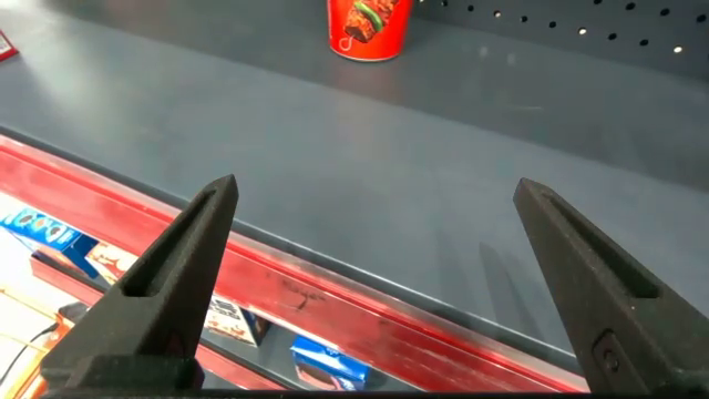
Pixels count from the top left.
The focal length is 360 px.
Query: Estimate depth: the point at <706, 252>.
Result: The point at <706, 252> sits 8.4 in from the camera.
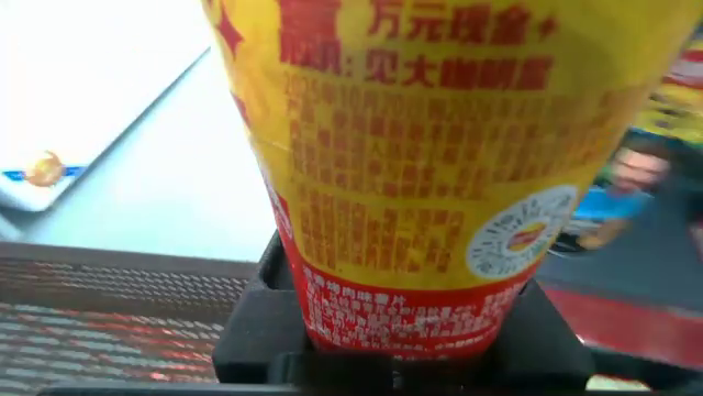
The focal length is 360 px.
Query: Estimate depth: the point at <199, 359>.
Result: The point at <199, 359> sits 15.0 in from the camera.
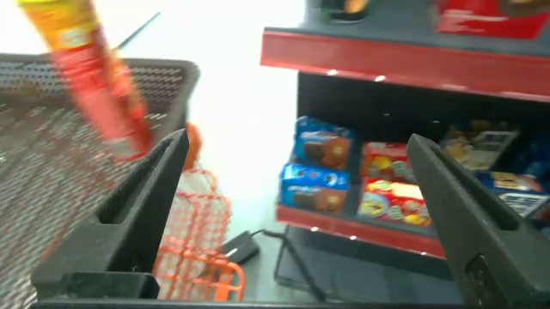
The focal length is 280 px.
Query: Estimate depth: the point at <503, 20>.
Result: The point at <503, 20> sits 11.9 in from the camera.
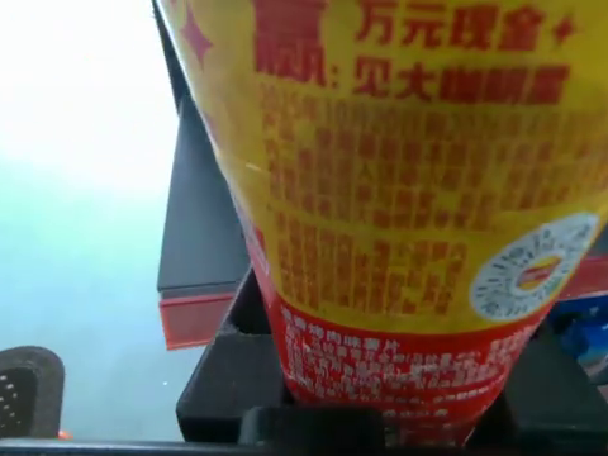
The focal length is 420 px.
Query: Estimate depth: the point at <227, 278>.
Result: The point at <227, 278> sits 12.5 in from the camera.
